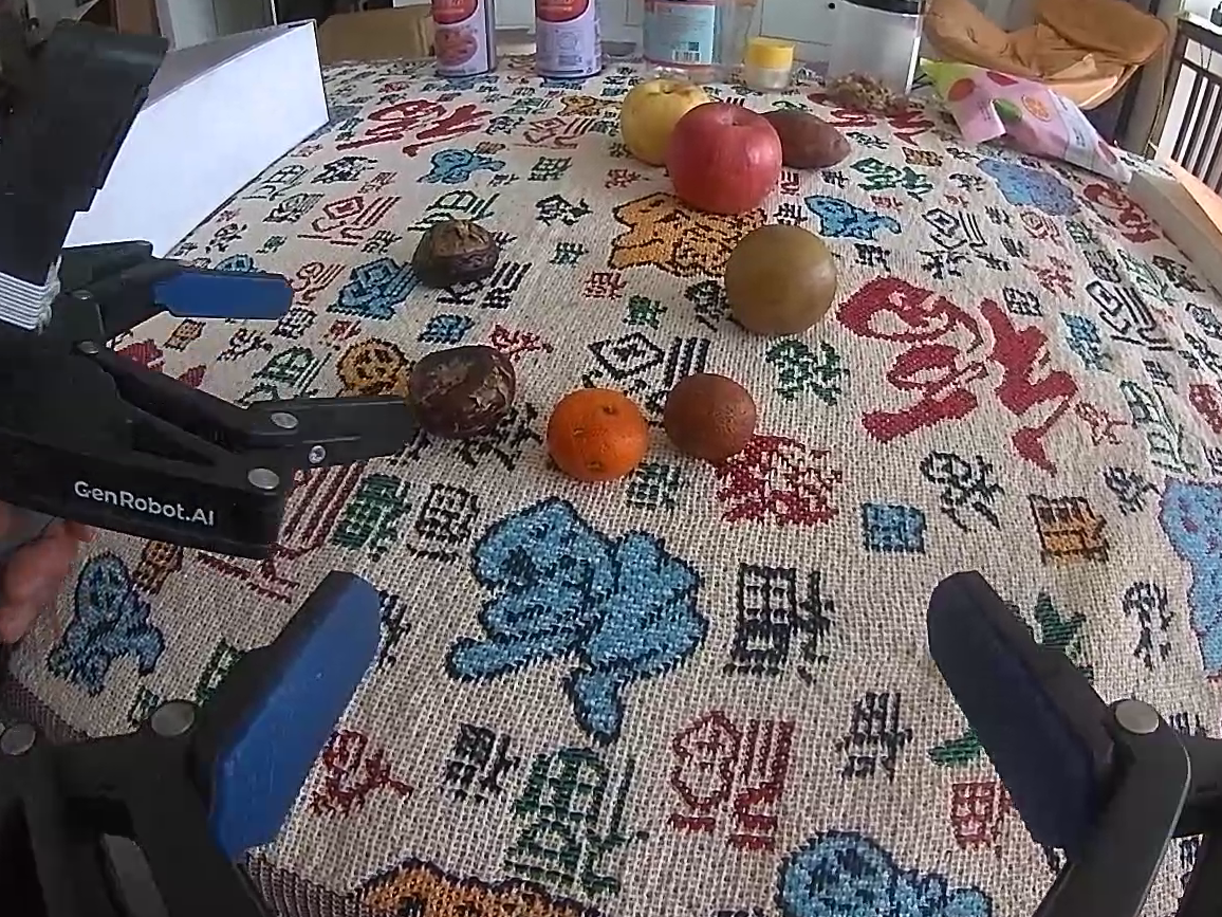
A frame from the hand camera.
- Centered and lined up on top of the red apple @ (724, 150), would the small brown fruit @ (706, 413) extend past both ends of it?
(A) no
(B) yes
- (A) no
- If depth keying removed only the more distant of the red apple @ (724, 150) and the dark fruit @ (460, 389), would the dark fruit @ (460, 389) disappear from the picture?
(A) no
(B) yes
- (A) no
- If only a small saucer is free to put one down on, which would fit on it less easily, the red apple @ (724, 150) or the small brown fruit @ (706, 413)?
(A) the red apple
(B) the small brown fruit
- (A) the red apple
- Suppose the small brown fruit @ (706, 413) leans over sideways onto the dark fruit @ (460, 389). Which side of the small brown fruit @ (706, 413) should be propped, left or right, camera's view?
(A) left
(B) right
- (A) left
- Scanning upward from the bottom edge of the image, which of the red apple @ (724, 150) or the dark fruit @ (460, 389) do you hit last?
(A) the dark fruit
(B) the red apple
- (B) the red apple
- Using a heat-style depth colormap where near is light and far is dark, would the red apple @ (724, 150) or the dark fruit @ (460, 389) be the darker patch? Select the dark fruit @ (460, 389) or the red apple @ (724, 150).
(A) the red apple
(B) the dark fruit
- (A) the red apple
